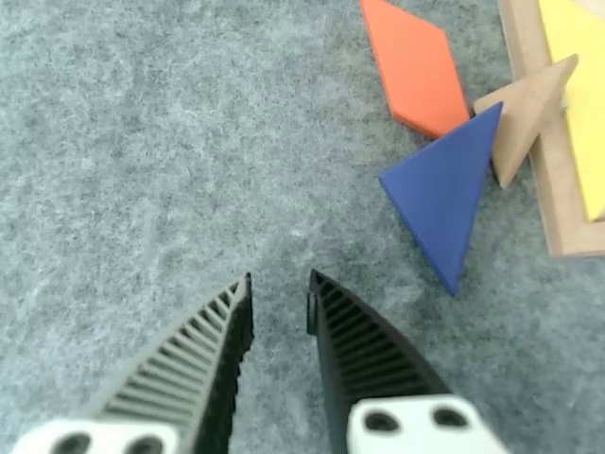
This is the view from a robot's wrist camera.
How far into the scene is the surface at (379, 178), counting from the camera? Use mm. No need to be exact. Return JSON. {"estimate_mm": 149}
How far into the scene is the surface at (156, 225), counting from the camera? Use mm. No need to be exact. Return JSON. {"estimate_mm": 158}
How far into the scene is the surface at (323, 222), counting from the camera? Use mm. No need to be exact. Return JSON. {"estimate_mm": 156}
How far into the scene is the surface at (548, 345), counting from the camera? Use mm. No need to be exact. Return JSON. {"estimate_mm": 143}
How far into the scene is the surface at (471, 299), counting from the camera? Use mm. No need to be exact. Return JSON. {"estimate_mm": 147}
